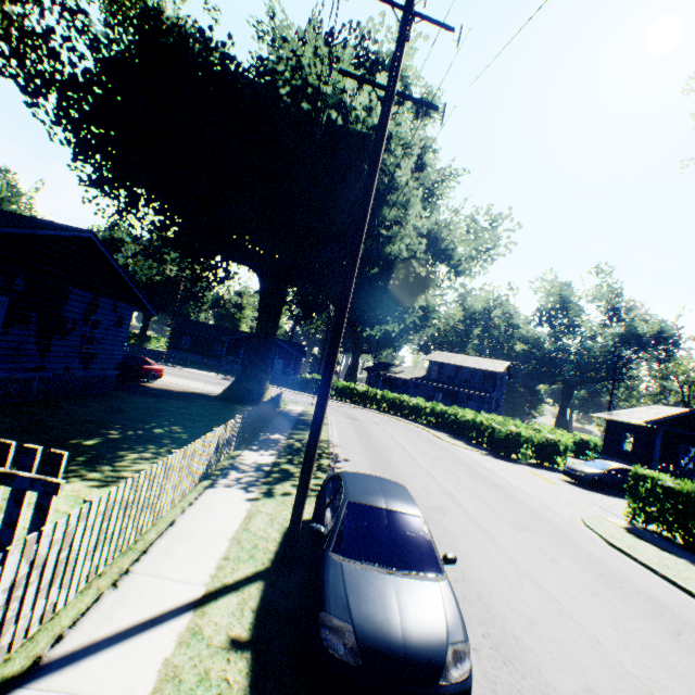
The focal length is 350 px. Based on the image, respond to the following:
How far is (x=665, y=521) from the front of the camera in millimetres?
12719

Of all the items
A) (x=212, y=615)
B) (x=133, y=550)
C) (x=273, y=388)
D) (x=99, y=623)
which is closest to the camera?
(x=99, y=623)

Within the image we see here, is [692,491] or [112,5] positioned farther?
[112,5]

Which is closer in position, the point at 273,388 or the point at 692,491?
the point at 692,491

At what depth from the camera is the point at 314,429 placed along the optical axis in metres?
6.03

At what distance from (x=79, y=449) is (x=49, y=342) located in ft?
20.8

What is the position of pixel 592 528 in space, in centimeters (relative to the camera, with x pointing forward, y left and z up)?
(1187, -836, -617)

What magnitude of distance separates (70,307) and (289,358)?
42102 mm

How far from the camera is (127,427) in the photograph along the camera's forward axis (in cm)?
1222

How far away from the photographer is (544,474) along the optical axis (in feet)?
69.9

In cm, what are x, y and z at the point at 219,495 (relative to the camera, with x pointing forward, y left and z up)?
(809, 297, -345)

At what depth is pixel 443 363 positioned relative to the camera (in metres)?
52.7

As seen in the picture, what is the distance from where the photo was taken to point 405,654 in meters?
3.55

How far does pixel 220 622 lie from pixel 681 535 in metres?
15.5

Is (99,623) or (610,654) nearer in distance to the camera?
(99,623)

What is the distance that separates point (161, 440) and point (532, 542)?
11.7m

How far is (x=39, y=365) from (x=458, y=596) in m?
15.5

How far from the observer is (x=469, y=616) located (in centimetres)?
578

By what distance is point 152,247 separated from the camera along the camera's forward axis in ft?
209

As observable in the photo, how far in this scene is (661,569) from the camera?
9453 mm

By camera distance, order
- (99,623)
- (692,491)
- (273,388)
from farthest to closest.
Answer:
(273,388) > (692,491) > (99,623)

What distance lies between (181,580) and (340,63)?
56.1 feet

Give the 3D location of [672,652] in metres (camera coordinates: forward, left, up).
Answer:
(6.00, -5.62, -5.26)
